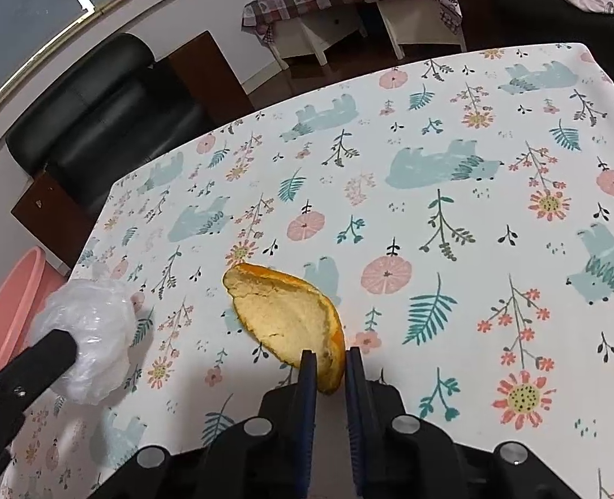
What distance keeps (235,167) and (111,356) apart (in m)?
0.185

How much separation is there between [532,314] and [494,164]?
0.091 meters

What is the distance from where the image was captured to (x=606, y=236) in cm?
11.0

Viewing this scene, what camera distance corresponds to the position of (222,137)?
1.041 ft

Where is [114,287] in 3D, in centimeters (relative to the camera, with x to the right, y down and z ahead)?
(-10.2, 1.8, 16.3)

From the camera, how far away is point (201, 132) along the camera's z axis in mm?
1154

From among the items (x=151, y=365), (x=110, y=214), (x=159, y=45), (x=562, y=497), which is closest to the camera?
(x=562, y=497)

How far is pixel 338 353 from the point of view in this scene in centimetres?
12.7

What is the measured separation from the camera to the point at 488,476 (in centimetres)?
5.6

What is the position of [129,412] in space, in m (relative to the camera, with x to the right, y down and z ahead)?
(-0.106, 0.093, 0.169)

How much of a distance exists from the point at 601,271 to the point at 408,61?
1.622 m

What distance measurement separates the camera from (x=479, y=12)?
3.032 feet

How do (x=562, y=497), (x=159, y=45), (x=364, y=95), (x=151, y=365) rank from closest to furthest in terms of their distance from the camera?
(x=562, y=497) < (x=151, y=365) < (x=364, y=95) < (x=159, y=45)

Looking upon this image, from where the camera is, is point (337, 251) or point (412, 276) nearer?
point (412, 276)

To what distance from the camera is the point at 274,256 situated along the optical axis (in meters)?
0.195

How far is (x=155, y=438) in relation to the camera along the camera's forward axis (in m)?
0.150

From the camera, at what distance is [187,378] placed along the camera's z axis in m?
0.167

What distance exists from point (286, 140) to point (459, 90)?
0.140m

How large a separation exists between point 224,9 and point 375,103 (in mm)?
2027

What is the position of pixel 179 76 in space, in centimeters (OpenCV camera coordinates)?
(-44.5, -59.9, 104.3)

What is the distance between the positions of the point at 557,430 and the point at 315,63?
2.187m

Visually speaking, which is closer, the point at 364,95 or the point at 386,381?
the point at 386,381

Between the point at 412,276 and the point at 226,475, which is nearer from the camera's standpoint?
the point at 226,475
